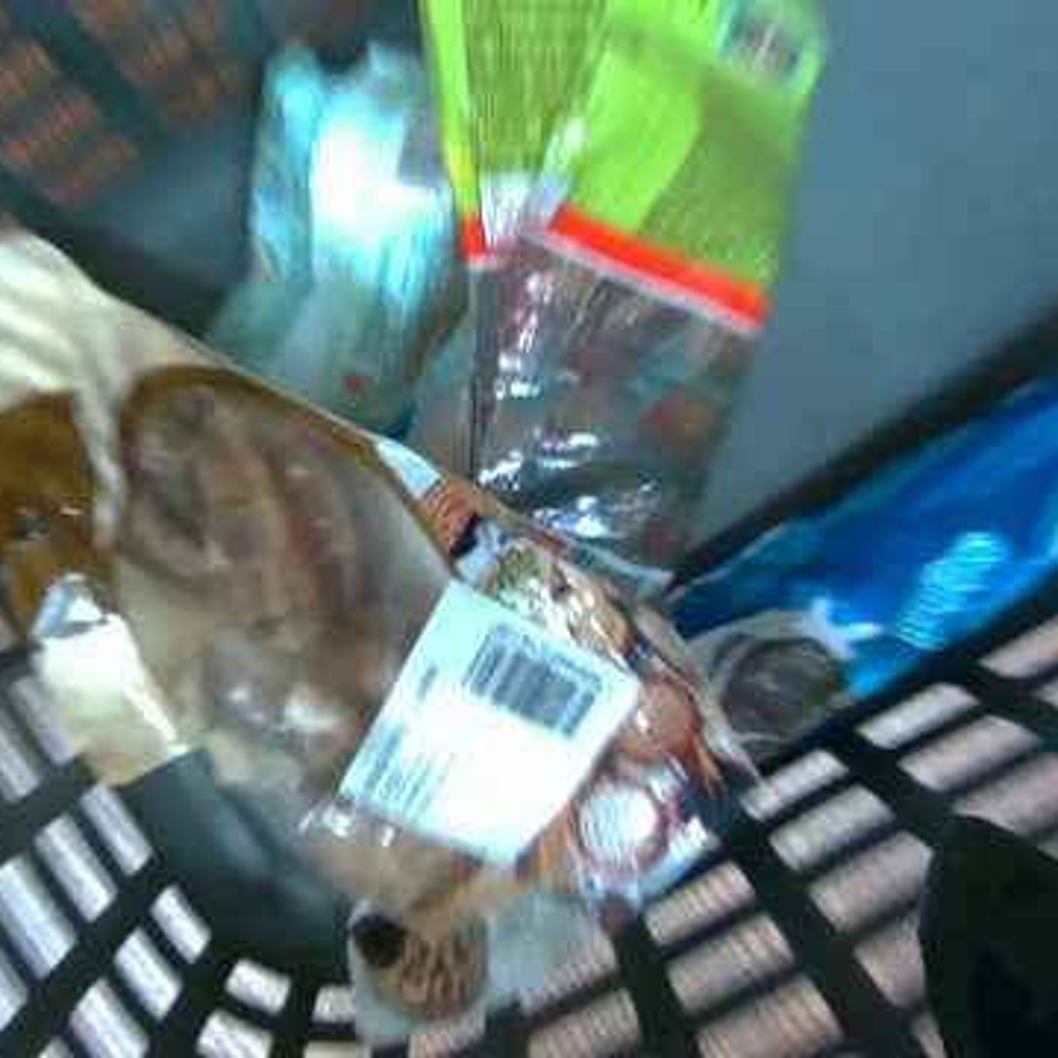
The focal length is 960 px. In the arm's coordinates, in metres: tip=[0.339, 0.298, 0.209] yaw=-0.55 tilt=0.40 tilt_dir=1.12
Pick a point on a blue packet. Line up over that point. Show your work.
Blue packet: pixel (883, 574)
Where the gripper would land: (420, 677)
Offset right in the image ≈ 0.113 m
Offset up in the image ≈ 0.017 m
Image right, in the arm's axes = (cos(yaw), sin(yaw)) = (cos(-0.55), sin(-0.55)) = (0.853, -0.523)
Image up, in the arm's axes = (-sin(yaw), cos(yaw)) = (0.523, 0.853)
Move = offset right · image right + offset up · image up = 0.113 · (0.853, -0.523) + 0.017 · (0.523, 0.853) = (0.105, -0.045) m
Target = tip + move = (0.339, 0.298) + (0.105, -0.045) = (0.444, 0.253) m
Distance to move = √(0.105² + (-0.045)²) = 0.114 m
Already lined up (within 0.02 m)? 0.114 ≥ 0.02, so no
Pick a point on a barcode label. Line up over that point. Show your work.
Barcode label: pixel (509, 703)
Where the gripper would land: (420, 677)
Offset right in the image ≈ 0.018 m
Offset up in the image ≈ -0.005 m
Image right, in the arm's axes = (cos(yaw), sin(yaw)) = (cos(-0.55), sin(-0.55)) = (0.853, -0.523)
Image up, in the arm's axes = (-sin(yaw), cos(yaw)) = (0.523, 0.853)
Move = offset right · image right + offset up · image up = 0.018 · (0.853, -0.523) + (-0.005) · (0.523, 0.853) = (0.013, -0.014) m
Target = tip + move = (0.339, 0.298) + (0.013, -0.014) = (0.352, 0.284) m
Distance to move = √(0.013² + (-0.014)²) = 0.019 m
Already lined up (within 0.02 m)? 0.019 < 0.02, so yes
